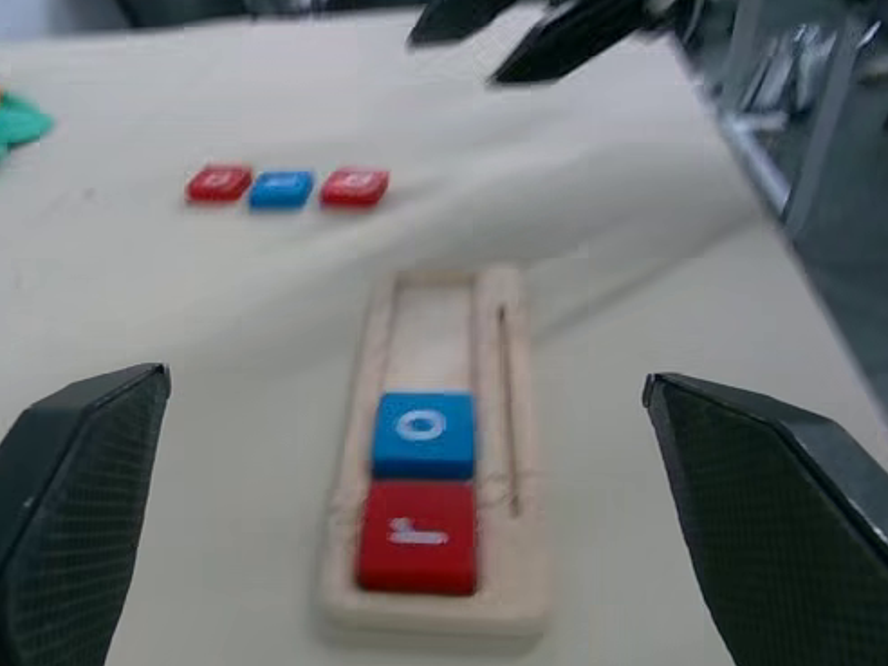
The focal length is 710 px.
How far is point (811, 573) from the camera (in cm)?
6.7
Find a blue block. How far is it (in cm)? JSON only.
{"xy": [423, 434], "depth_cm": 21.1}
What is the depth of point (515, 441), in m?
0.212
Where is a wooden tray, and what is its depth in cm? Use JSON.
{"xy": [443, 331], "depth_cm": 25.9}
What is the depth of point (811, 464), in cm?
6.8
